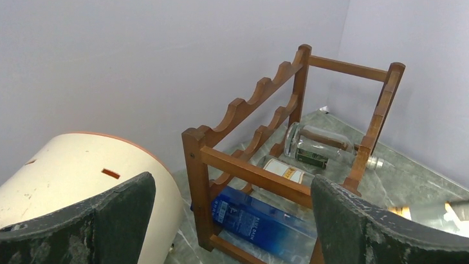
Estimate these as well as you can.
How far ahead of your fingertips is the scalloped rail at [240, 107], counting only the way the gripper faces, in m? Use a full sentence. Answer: For the fingertips to be even with the scalloped rail at [240, 107], the arm must advance 0.252 metres.
